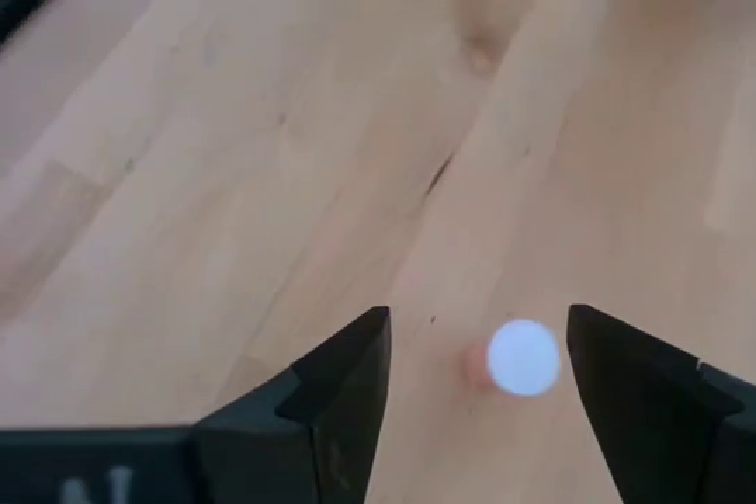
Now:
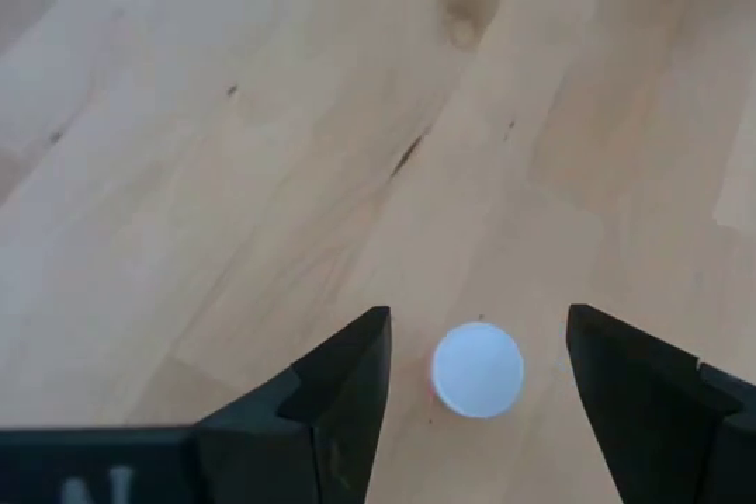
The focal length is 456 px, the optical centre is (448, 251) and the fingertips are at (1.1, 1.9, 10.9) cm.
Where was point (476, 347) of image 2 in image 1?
[521, 341]
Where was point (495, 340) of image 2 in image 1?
[536, 334]
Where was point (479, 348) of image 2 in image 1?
[524, 342]
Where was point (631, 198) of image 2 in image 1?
[633, 208]
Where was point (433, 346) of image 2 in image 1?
[483, 338]
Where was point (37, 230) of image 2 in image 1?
[120, 248]
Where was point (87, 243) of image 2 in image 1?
[164, 258]
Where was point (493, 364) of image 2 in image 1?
[537, 354]
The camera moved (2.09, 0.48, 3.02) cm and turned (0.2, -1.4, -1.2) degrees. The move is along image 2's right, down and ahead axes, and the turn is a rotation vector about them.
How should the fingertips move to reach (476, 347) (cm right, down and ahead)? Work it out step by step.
Match in image 1: (521, 341)
Lens distortion: small
Corrected for the turn = (521, 341) rotated by (-0.2, 1.4, 1.2) degrees = (531, 345)
Disparity in x = 531 - 476 = 55 px
Pixels from centre = 531 - 448 = 83 px
Depth = (focal length · move right - pixels from centre · move ahead) / disparity = (456 · 2.09 - 83 · 3.02) / 55 = (953.04 - 250.66) / 55 = 702.38 / 55 = 12.8 cm
Right of the camera = (x - centre x) · depth / focal length = (476 - 448) · 12.8 / 456 = 0.8 cm
Down from the camera = (y - centre y) · depth / focal length = (347 - 251) · 12.8 / 456 = 2.7 cm
From the fingertips = (right, down, depth) - fingertips = (0.8, 2.7, 12.8) - (1.1, 1.9, 10.9) = (-0.3, 0.8, 1.9) cm
Between the fingers? maybe
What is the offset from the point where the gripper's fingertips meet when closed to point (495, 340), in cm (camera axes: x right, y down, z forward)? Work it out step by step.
Match in image 1: (536, 334)
Lens distortion: small
Corrected for the turn = (536, 334) rotated by (-0.2, 1.4, 1.2) degrees = (546, 338)
Disparity in x = 546 - 495 = 51 px
Pixels from centre = 546 - 448 = 98 px
Depth = (focal length · move right - pixels from centre · move ahead) / disparity = (456 · 2.09 - 98 · 3.02) / 51 = (953.04 - 295.96) / 51 = 657.08 / 51 = 12.9 cm
Right of the camera = (x - centre x) · depth / focal length = (495 - 448) · 12.9 / 456 = 1.3 cm
Down from the camera = (y - centre y) · depth / focal length = (340 - 251) · 12.9 / 456 = 2.5 cm
From the fingertips = (right, down, depth) - fingertips = (1.3, 2.5, 12.9) - (1.1, 1.9, 10.9) = (0.2, 0.6, 2.0) cm
Between the fingers? no
